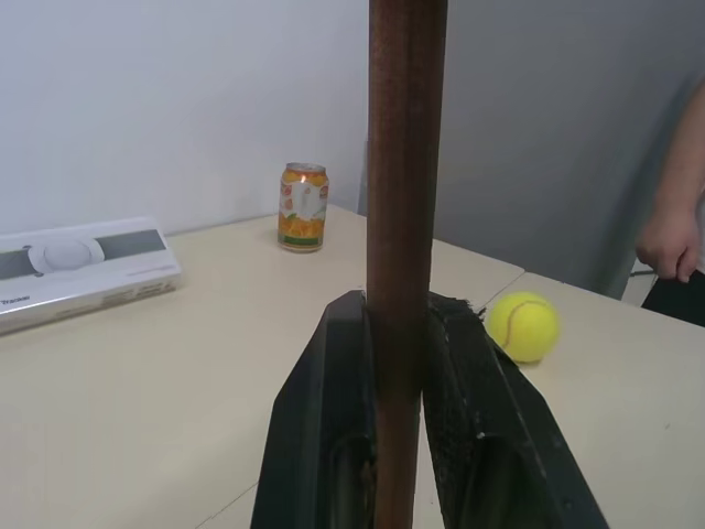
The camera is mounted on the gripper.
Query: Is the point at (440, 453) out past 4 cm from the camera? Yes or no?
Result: yes
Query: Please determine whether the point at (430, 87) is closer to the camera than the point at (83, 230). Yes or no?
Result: yes
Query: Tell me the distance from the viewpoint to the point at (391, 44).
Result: Its depth is about 6.9 cm.
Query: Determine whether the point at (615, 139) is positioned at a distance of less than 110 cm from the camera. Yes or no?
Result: yes
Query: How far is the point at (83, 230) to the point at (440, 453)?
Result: The distance is about 43.0 cm.
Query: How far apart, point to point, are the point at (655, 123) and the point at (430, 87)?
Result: I get 93.3 cm.
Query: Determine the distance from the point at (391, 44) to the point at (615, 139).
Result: It comes to 90.6 cm.
